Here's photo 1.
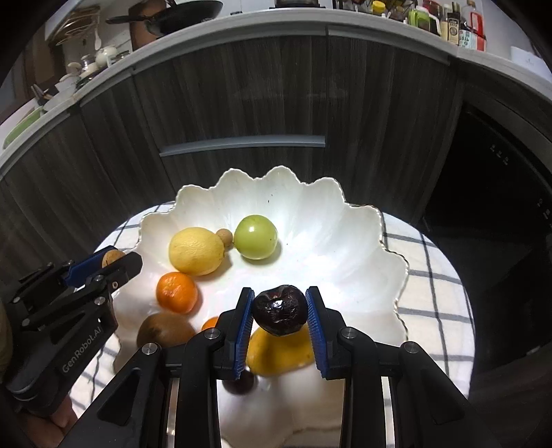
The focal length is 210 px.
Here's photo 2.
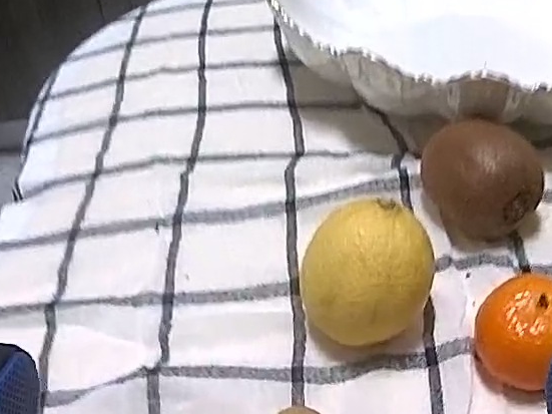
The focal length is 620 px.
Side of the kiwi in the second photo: right.
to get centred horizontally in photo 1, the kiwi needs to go right.
